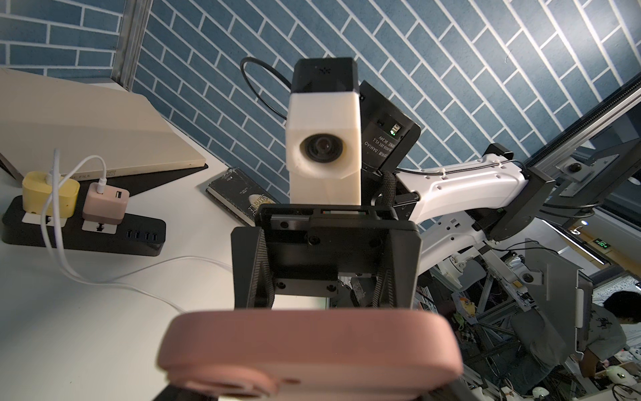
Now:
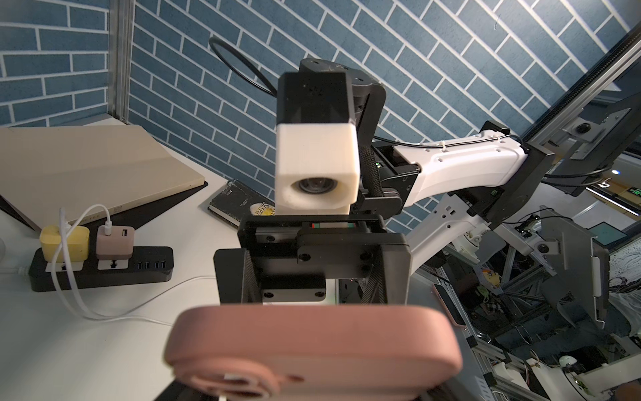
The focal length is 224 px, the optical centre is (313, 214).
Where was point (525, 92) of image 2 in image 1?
[526, 126]
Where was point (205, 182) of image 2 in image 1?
[206, 165]
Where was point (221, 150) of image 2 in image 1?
[225, 136]
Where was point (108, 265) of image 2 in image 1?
[94, 227]
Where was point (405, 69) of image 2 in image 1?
[419, 85]
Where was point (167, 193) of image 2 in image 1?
[165, 167]
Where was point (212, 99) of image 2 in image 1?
[224, 83]
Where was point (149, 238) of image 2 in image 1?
[141, 209]
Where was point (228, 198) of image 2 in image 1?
[228, 184]
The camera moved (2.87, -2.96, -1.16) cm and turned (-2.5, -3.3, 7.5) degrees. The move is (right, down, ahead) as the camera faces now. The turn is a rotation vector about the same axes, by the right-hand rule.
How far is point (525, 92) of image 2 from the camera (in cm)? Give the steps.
In image 1: (526, 126)
Lens distortion: small, but non-square pixels can throw off triangulation
Estimated depth ≈ 55.1 cm
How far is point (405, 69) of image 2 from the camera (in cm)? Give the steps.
In image 1: (419, 85)
Lens distortion: small, but non-square pixels can throw off triangulation
Estimated depth ≈ 54.2 cm
